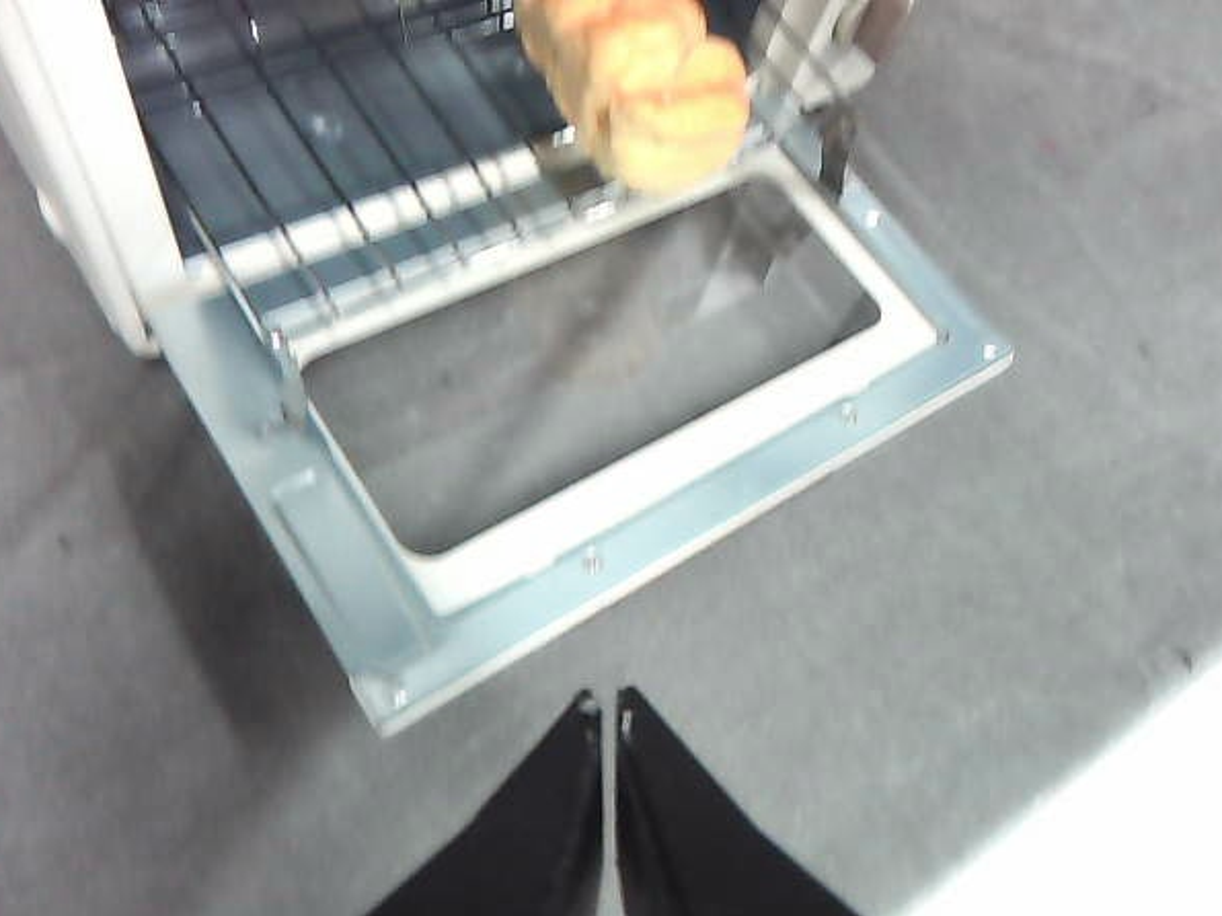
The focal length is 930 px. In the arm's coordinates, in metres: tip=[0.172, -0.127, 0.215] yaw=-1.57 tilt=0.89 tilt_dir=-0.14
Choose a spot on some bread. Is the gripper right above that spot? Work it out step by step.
Bread: pixel (652, 91)
Where the gripper would land: (510, 880)
Gap right in the image ≈ 0.026 m
Gap up in the image ≈ 0.226 m
Image right, in the arm's axes = (cos(yaw), sin(yaw)) = (cos(-1.57), sin(-1.57)) = (0.001, -1.000)
Image up, in the arm's axes = (-sin(yaw), cos(yaw)) = (1.000, 0.001)
Move = gap right × image right + gap up × image up = 0.026 × (0.001, -1.000) + 0.226 × (1.000, 0.001) = (0.226, -0.026) m
New position = tip + move = (0.172, -0.127) + (0.226, -0.026) = (0.398, -0.153) m
Distance to move = √(0.226² + (-0.026)²) = 0.227 m
Lined up (within 0.02 m)? 0.227 ≥ 0.02, so no
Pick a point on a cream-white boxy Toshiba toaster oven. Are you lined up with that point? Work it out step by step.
Cream-white boxy Toshiba toaster oven: pixel (493, 380)
Where the gripper would land: (510, 880)
Gap right in the image ≈ -0.017 m
Gap up in the image ≈ 0.189 m
Image right, in the arm's axes = (cos(yaw), sin(yaw)) = (cos(-1.57), sin(-1.57)) = (0.001, -1.000)
Image up, in the arm's axes = (-sin(yaw), cos(yaw)) = (1.000, 0.001)
Move = gap right × image right + gap up × image up = -0.017 × (0.001, -1.000) + 0.189 × (1.000, 0.001) = (0.189, 0.017) m
New position = tip + move = (0.172, -0.127) + (0.189, 0.017) = (0.361, -0.110) m
Distance to move = √(0.189² + 0.017²) = 0.190 m
Lined up (within 0.02 m)? 0.190 ≥ 0.02, so no
